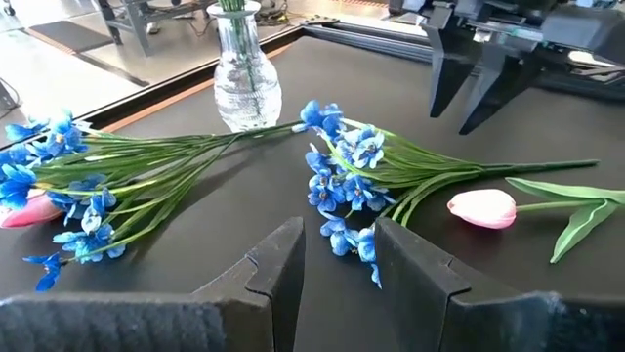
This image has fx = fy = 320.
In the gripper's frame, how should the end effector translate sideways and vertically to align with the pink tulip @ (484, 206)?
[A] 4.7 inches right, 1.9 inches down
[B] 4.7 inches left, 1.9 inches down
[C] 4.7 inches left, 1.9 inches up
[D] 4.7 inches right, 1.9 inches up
A

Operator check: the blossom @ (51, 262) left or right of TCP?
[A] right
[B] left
B

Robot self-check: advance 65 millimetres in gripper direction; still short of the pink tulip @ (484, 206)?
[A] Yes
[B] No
A

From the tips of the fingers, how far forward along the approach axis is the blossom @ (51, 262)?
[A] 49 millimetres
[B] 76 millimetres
B

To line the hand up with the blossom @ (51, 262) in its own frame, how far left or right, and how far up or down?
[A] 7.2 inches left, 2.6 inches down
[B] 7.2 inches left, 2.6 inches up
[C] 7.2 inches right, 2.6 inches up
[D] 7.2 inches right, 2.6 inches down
A

